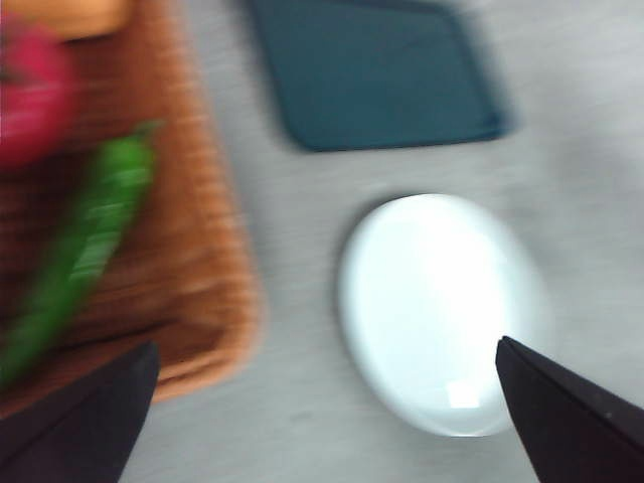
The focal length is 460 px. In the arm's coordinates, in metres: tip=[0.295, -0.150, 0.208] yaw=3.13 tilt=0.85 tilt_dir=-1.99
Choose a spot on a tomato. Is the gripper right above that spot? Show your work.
Tomato: pixel (36, 81)
Where the gripper would land: (207, 401)
Error right in the image ≈ -0.109 m
Error up in the image ≈ 0.136 m
Image right, in the arm's axes = (cos(yaw), sin(yaw)) = (cos(3.13), sin(3.13)) = (-1.000, 0.012)
Image up, in the arm's axes = (-sin(yaw), cos(yaw)) = (-0.012, -1.000)
Move = error right * image right + error up * image up = -0.109 * (-1.000, 0.012) + 0.136 * (-0.012, -1.000) = (0.107, -0.137) m
New position = tip + move = (0.295, -0.150) + (0.107, -0.137) = (0.402, -0.287) m
Distance to move = sqrt(0.107^2 + (-0.137)^2) = 0.174 m
Lined up (within 0.02 m)? 0.174 >= 0.02, so no
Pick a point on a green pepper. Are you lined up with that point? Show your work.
Green pepper: pixel (119, 176)
Where the gripper would land: (207, 401)
Error right in the image ≈ -0.067 m
Error up in the image ≈ 0.110 m
Image right, in the arm's axes = (cos(yaw), sin(yaw)) = (cos(3.13), sin(3.13)) = (-1.000, 0.012)
Image up, in the arm's axes = (-sin(yaw), cos(yaw)) = (-0.012, -1.000)
Move = error right * image right + error up * image up = -0.067 * (-1.000, 0.012) + 0.110 * (-0.012, -1.000) = (0.066, -0.111) m
New position = tip + move = (0.295, -0.150) + (0.066, -0.111) = (0.361, -0.261) m
Distance to move = sqrt(0.066^2 + (-0.111)^2) = 0.129 m
Lined up (within 0.02 m)? 0.129 >= 0.02, so no
